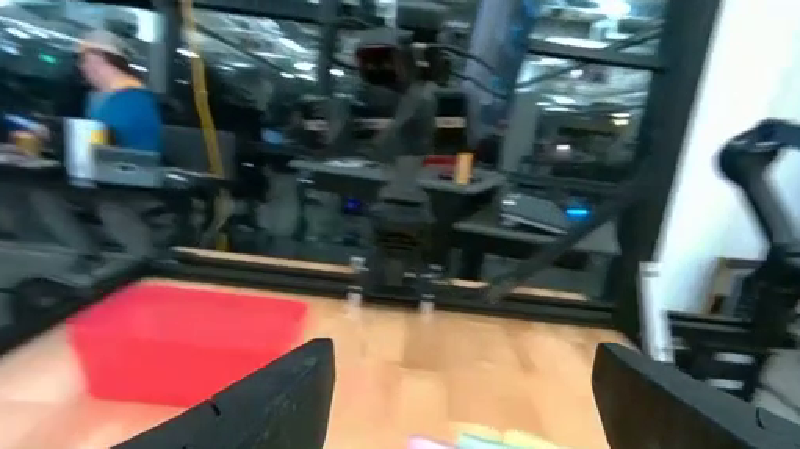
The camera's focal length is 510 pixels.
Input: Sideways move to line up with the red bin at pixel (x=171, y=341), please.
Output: 0.213 m to the left
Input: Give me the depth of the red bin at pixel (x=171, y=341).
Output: 0.408 m
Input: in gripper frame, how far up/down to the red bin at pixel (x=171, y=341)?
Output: 0.132 m down
